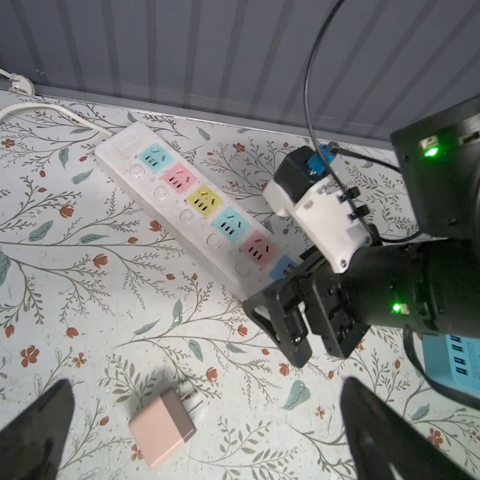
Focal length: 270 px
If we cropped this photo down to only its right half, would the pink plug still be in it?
no
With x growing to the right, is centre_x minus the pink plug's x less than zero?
no
